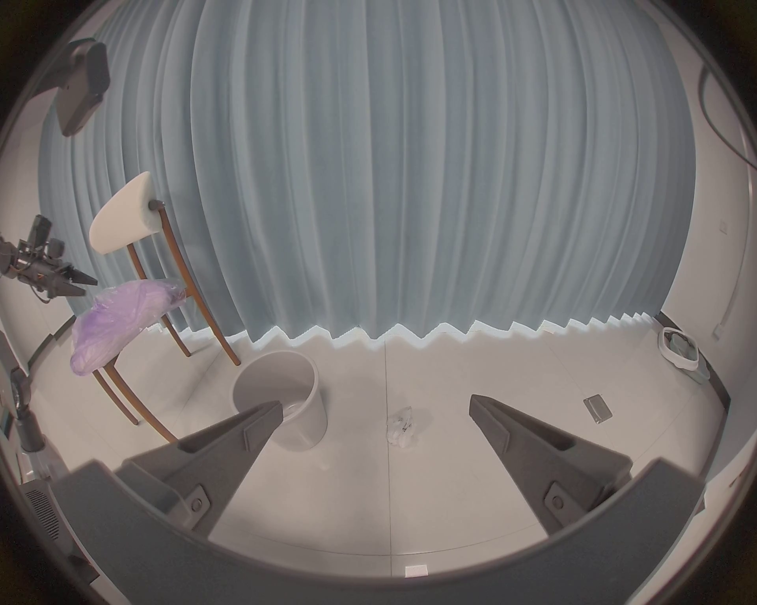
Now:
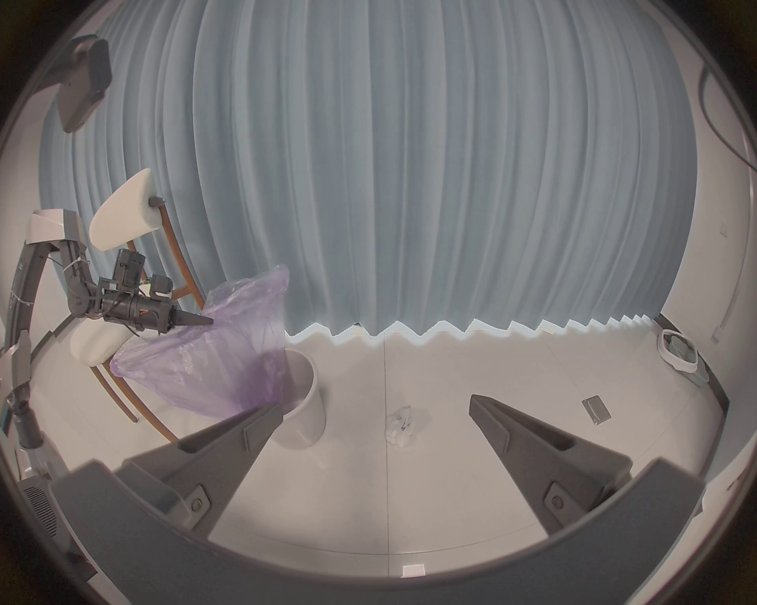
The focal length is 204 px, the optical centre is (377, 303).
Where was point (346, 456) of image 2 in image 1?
[348, 458]
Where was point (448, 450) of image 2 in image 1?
[449, 452]
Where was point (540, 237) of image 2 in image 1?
[539, 237]
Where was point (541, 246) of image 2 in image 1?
[540, 246]
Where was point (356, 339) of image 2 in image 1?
[356, 342]
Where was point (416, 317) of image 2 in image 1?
[417, 320]
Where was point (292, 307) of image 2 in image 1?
[292, 310]
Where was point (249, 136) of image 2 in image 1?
[249, 140]
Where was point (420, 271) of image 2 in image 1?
[420, 272]
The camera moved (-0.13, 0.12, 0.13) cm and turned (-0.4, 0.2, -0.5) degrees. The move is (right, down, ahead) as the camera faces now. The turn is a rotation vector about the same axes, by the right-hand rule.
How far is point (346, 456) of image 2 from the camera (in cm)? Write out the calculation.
In image 1: (348, 458)
Lens distortion: too large to triangulate
Depth by eye: about 48.7 cm
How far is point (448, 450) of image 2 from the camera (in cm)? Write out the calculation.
In image 1: (449, 452)
Lens distortion: too large to triangulate
Depth by eye: about 48.3 cm
